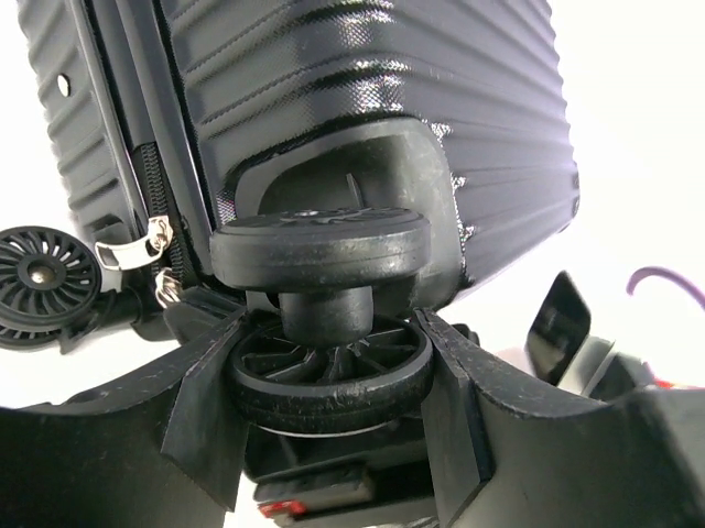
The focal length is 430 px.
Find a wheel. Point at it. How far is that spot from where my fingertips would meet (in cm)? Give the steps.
Where the fingertips would meet: pixel (338, 317), depth ≈ 14.9 cm
Wheel: pixel (294, 389), depth ≈ 10.0 cm
Forward = object depth - fingertip depth = 10.0 - 14.9 = -4.9 cm
Right of the fingertips ≈ -0.8 cm
Down from the fingertips ≈ 1.2 cm
Straight-line distance = sqrt(forward^2 + right^2 + down^2) = sqrt((-4.9)^2 + (-0.8)^2 + 1.2^2) = 5.1 cm
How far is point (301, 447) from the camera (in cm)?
16.9
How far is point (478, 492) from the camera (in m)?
0.076
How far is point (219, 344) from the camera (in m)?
0.108
